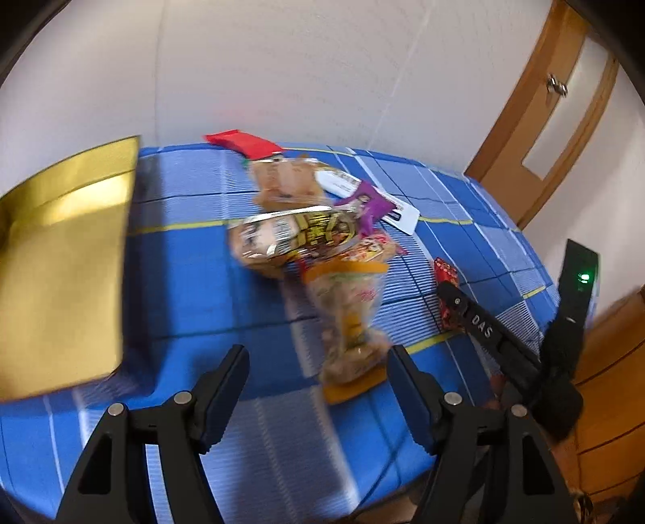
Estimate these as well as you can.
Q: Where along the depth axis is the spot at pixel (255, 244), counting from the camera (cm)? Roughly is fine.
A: Roughly 19 cm.
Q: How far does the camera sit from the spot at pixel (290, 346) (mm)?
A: Roughly 176 mm.
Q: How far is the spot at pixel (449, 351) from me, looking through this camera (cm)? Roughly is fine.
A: Roughly 21 cm.
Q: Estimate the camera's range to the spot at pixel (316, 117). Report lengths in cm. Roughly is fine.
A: Roughly 37 cm.
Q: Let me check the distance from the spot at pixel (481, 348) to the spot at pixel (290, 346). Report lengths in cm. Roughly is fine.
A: Roughly 20 cm.
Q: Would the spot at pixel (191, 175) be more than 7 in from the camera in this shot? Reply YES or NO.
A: YES.
